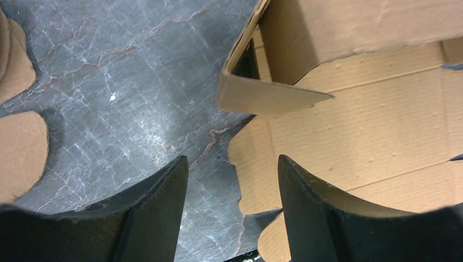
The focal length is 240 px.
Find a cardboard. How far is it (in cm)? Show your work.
Pixel: (23, 126)
Endpoints: (24, 112), (24, 194)
Apparent span = 194 - 112 = 82 px
Physical span: about 5.9 cm
Distance from the camera = focal length * physical span / apparent span = 240 * 5.9 / 82 = 17.3 cm
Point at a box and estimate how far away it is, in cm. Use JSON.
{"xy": [356, 53], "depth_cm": 9.4}
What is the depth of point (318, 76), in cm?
19.9
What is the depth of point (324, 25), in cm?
9.4
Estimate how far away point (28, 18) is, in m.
0.162
